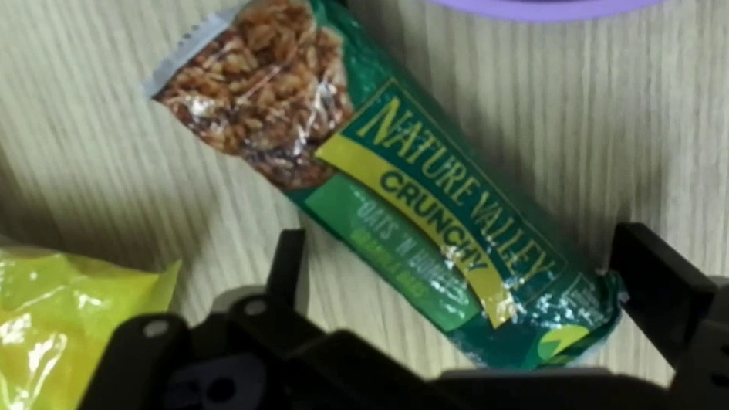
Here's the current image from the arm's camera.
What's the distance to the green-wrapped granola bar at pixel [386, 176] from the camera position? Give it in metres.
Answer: 0.130 m.
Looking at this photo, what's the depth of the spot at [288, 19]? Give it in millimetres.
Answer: 122 mm.
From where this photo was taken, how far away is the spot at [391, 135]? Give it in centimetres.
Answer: 12.7 cm.
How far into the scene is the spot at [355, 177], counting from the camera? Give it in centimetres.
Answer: 13.0 cm.
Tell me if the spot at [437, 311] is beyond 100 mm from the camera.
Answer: Yes.
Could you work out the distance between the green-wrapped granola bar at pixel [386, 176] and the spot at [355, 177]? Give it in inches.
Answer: 0.3 in.
